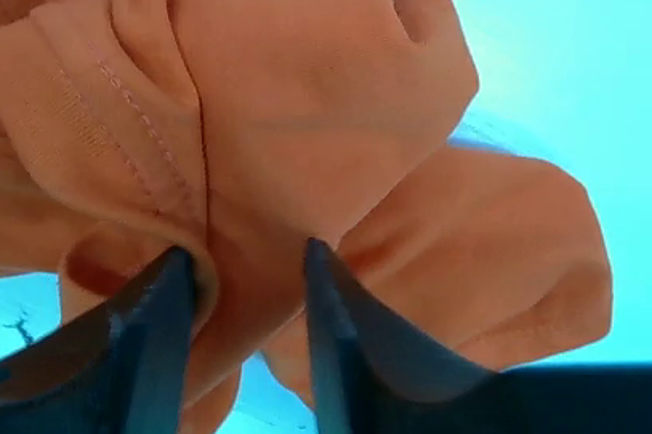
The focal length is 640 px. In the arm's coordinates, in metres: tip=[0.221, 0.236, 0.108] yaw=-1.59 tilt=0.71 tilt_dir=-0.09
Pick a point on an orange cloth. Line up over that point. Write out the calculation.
Orange cloth: pixel (72, 32)
Spot straight below the gripper: (247, 247)
Gap right in the picture: about -0.040 m
Gap up in the picture: about 0.052 m
Picture right, in the arm's axes = (cos(yaw), sin(yaw)) = (cos(-1.59), sin(-1.59)) = (-0.019, -1.000)
Picture up, in the arm's axes = (-sin(yaw), cos(yaw)) = (1.000, -0.019)
Move = gap right * picture right + gap up * picture up = -0.040 * (-0.019, -1.000) + 0.052 * (1.000, -0.019) = (0.053, 0.039) m
Goal = tip + move = (0.221, 0.236) + (0.053, 0.039) = (0.274, 0.275) m
Distance to move = sqrt(0.053^2 + 0.039^2) = 0.066 m
Lined up to begin with (within 0.02 m)? 0.066 >= 0.02, so no
